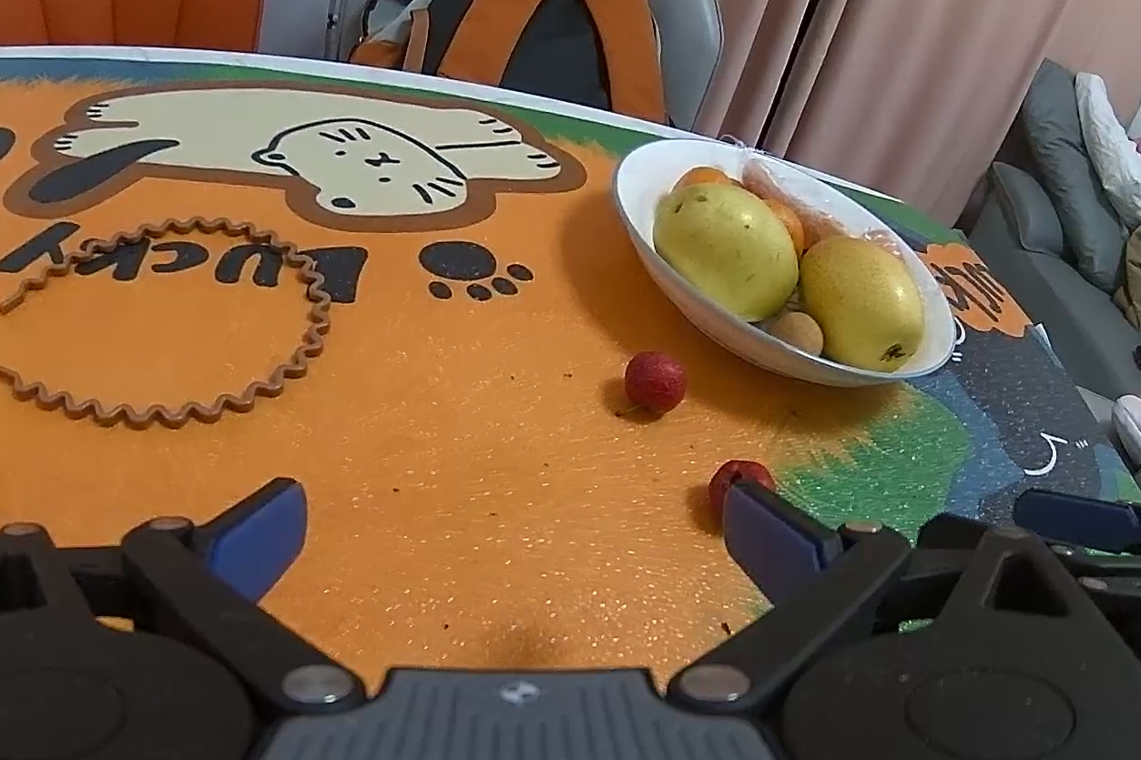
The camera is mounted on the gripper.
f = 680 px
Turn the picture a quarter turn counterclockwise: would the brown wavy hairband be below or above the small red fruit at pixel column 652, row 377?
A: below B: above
A: below

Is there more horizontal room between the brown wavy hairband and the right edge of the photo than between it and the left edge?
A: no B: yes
B: yes

